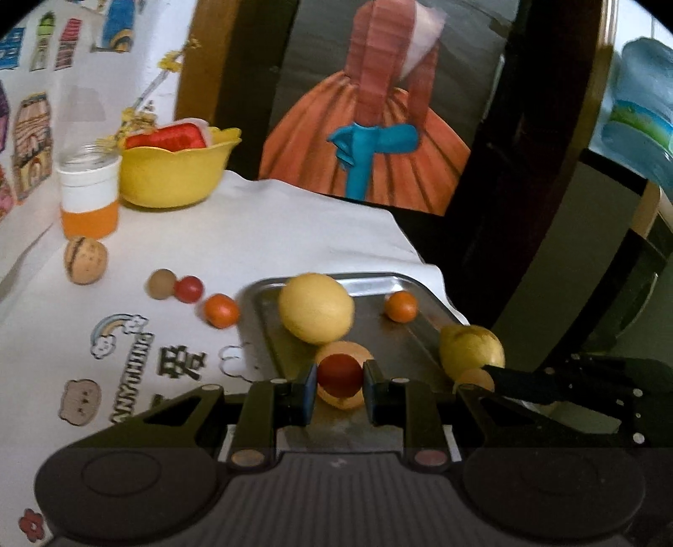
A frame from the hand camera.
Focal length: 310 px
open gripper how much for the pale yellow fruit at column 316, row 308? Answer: The real width of the pale yellow fruit at column 316, row 308 is roughly 5.9 centimeters.
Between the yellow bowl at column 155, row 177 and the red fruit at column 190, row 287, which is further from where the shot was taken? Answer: Between the red fruit at column 190, row 287 and the yellow bowl at column 155, row 177, the more distant from the lens is the yellow bowl.
